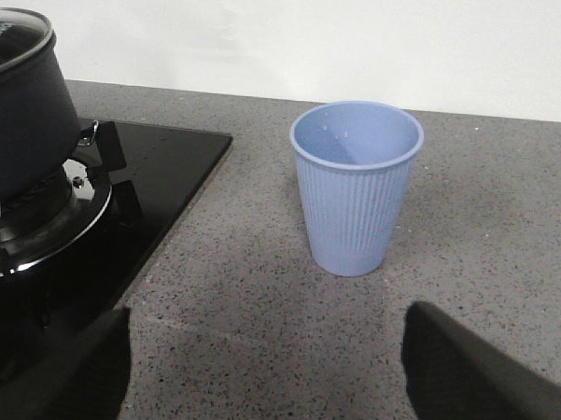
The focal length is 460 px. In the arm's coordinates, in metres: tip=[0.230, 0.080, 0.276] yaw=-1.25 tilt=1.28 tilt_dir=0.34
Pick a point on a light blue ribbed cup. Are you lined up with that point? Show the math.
Light blue ribbed cup: at (357, 148)
Where the gripper would land, going straight down: below the image
Gap right in the image ≈ 0.061 m
Gap up in the image ≈ 0.212 m
Image right, in the arm's axes = (cos(yaw), sin(yaw)) = (cos(-1.25), sin(-1.25)) = (0.315, -0.949)
Image up, in the arm's axes = (-sin(yaw), cos(yaw)) = (0.949, 0.315)
Move = gap right * image right + gap up * image up = 0.061 * (0.315, -0.949) + 0.212 * (0.949, 0.315) = (0.220, 0.009) m
Goal = tip + move = (0.230, 0.080) + (0.220, 0.009) = (0.450, 0.089) m
Length of the move = sqrt(0.220^2 + 0.009^2) = 0.220 m
Lined up (within 0.02 m)? 0.220 >= 0.02, so no
